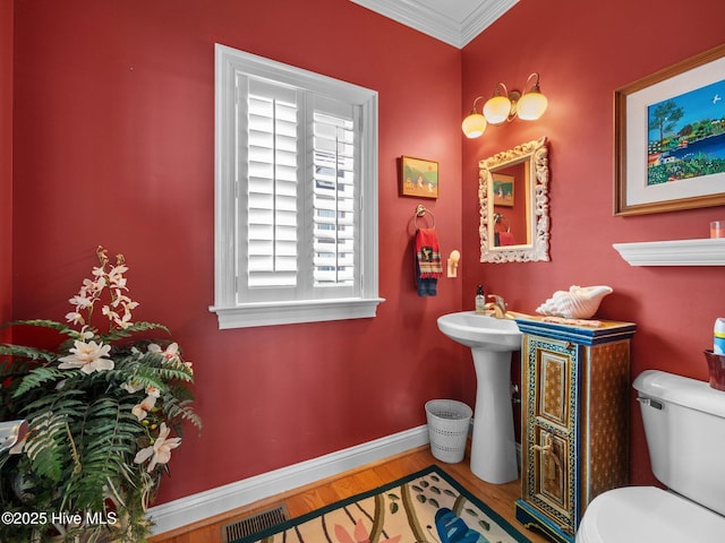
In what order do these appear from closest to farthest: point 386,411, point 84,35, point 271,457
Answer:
1. point 84,35
2. point 271,457
3. point 386,411

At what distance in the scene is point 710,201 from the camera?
1200 millimetres

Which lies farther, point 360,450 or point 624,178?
point 360,450

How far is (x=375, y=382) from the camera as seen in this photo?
2.01 meters

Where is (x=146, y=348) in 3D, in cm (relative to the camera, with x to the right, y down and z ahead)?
(-92, 33, 139)

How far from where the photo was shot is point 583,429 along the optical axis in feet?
4.25

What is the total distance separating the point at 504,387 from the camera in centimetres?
183

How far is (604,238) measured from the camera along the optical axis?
1.54 m

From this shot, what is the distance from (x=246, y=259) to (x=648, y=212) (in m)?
1.82

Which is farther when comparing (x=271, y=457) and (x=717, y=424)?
(x=271, y=457)

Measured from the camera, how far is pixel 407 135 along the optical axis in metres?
2.09

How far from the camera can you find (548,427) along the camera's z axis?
1.42 metres

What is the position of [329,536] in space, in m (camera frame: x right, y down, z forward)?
(-0.15, 1.20, 1.46)

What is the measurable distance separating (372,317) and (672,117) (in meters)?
1.64

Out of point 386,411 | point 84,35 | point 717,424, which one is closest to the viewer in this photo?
point 717,424

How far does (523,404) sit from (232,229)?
5.38 ft

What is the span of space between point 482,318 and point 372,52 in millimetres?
1748

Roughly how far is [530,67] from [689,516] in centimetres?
211

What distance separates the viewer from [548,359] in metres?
1.42

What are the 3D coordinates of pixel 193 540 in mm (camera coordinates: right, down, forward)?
(-767, 1218, 1470)

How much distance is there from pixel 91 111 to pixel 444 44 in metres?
2.11

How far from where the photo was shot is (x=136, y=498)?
1.08m
